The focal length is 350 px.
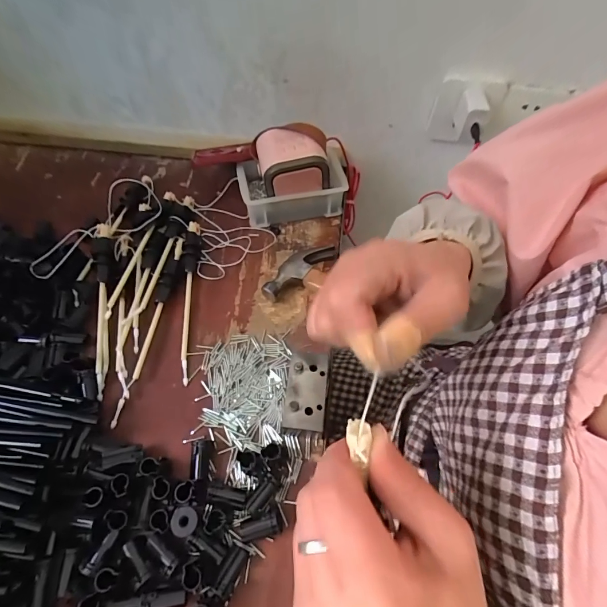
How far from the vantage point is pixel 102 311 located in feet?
1.351

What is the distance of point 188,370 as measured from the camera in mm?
401

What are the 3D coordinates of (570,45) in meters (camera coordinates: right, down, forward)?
(0.334, -0.323, 0.436)

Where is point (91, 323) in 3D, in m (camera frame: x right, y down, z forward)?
(-0.255, 0.024, 0.419)

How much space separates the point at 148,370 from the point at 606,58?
0.690 m

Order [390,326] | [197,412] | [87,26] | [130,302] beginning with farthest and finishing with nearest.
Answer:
[87,26]
[130,302]
[197,412]
[390,326]

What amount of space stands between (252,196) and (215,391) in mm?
284

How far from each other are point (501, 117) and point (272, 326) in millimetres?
436

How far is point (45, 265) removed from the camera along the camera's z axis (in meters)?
0.449

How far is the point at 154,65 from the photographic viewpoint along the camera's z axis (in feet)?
1.705

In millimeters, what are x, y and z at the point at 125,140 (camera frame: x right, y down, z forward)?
(-307, -281, 600)

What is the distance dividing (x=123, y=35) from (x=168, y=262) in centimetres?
32.4

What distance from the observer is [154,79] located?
546 mm

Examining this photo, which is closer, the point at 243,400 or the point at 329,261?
the point at 243,400

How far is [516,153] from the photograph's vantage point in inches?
9.47

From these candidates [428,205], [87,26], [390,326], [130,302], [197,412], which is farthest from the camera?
[87,26]

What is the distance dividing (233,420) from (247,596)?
0.483ft

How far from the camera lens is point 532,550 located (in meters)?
0.167

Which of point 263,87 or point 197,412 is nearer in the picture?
point 197,412

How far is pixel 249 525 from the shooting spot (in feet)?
1.017

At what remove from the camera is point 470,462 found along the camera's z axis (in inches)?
8.69

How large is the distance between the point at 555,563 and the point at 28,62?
0.842 m
